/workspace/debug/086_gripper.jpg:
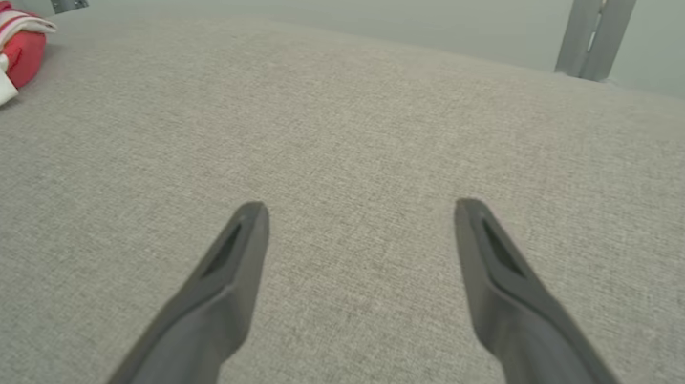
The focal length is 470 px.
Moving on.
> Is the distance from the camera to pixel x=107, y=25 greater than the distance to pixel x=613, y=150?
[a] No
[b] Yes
b
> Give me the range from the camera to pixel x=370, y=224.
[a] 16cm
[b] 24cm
b
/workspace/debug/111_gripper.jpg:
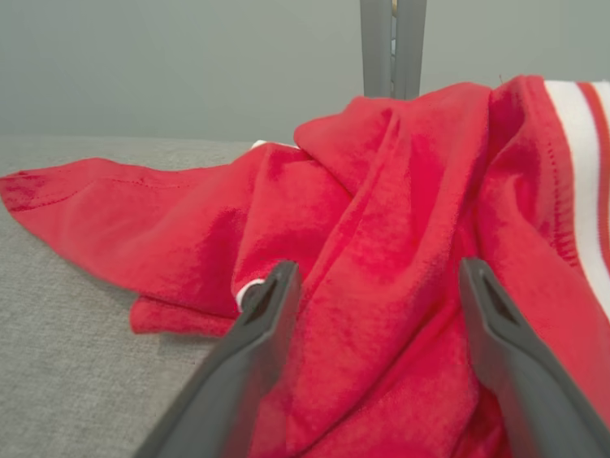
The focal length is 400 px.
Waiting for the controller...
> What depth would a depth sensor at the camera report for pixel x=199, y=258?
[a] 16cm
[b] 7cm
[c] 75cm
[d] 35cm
a
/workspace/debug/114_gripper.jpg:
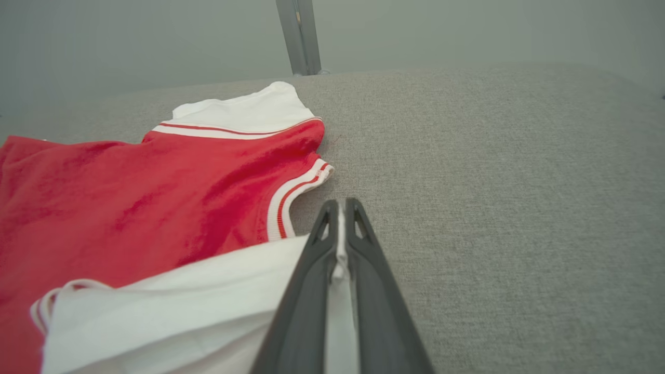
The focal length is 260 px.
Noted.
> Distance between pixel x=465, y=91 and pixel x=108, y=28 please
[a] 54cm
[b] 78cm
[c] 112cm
b
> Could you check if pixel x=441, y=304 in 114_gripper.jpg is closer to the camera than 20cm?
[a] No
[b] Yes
b
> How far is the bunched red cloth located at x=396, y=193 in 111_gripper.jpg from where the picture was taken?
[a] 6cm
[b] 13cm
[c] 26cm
b
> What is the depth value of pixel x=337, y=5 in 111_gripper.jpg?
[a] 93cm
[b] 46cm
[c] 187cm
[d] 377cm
b
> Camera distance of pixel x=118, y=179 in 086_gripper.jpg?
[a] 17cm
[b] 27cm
b
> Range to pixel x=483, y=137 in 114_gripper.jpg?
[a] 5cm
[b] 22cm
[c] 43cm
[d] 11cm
b
